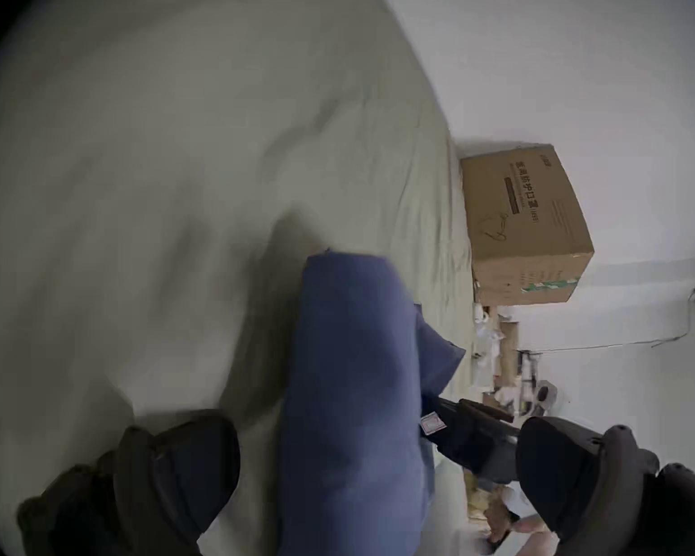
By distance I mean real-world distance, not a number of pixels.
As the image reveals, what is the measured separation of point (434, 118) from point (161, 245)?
28.86 inches

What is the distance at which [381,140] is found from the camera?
0.776 feet

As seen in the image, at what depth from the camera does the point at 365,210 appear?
192mm

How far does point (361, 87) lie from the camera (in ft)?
0.703

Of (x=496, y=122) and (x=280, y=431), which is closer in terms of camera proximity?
(x=280, y=431)

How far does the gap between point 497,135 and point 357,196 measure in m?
1.166

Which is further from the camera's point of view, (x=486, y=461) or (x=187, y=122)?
(x=486, y=461)

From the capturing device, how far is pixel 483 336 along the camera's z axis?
859mm

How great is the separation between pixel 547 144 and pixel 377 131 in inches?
47.26

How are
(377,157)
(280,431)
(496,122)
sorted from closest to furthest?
(280,431)
(377,157)
(496,122)

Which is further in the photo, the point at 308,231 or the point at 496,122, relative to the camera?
the point at 496,122

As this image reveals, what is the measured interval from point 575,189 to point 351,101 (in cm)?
153.1

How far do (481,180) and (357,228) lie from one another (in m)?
1.086

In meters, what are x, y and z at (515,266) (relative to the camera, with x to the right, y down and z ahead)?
(0.632, -0.057, 0.829)

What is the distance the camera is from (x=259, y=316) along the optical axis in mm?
104

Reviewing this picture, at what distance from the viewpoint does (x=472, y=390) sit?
0.675 meters

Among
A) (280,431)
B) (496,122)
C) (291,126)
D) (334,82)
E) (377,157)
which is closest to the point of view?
(280,431)

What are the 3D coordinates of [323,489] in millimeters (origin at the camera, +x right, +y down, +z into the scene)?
(-11, 76, 72)

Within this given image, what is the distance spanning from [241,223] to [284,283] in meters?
0.034

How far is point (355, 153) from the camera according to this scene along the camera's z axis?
18.8 cm

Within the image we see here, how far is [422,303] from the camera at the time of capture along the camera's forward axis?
0.940ft

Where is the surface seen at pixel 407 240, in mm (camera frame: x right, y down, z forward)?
(62, -40, 262)

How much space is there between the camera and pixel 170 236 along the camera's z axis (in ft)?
0.245
